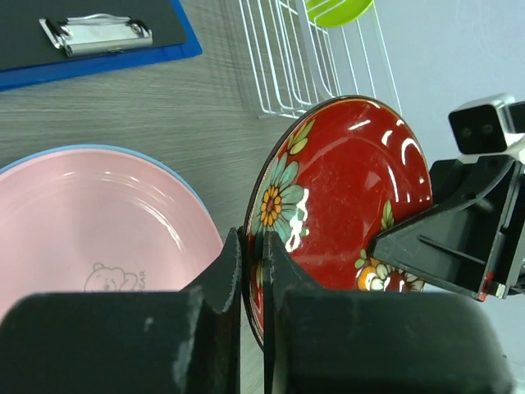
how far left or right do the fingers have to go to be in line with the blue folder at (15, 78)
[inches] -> Close to 6.4 in left.
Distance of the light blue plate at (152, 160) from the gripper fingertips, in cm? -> The fingertips are 14.8 cm from the light blue plate at (152, 160).
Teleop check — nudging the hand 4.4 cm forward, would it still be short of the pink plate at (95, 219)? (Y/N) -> Y.
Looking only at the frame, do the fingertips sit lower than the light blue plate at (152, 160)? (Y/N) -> Y.
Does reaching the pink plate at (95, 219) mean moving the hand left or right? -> It's left for the pink plate at (95, 219).
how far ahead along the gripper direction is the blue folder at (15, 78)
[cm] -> That'd be 12.0 cm.
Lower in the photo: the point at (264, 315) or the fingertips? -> In the photo, the point at (264, 315) appears lower than the fingertips.
